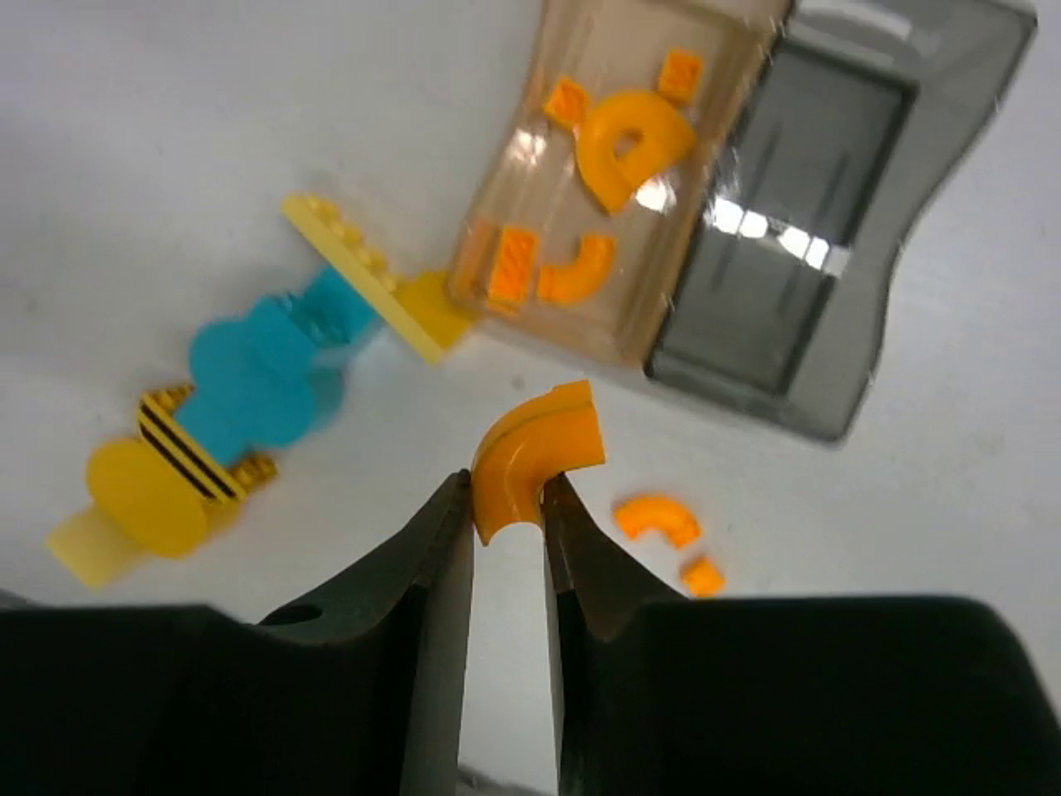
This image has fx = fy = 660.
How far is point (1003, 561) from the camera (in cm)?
30.7
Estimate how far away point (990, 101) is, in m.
0.22
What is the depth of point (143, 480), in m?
0.29
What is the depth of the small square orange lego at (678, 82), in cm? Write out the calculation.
Real size ≈ 2.1 cm
Opposite edges: (672, 100), (690, 51)
Size in the image = sqrt((690 - 672)^2 + (100 - 51)^2) = 52 px
Depth = focal length * real size / size in the image = 660 * 2.1 / 52 = 26.7 cm
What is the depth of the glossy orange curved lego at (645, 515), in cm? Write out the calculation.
Real size ≈ 4.2 cm
Opposite edges: (614, 509), (700, 527)
Size in the image = sqrt((700 - 614)^2 + (527 - 509)^2) = 88 px
Depth = focal length * real size / size in the image = 660 * 4.2 / 88 = 31.5 cm
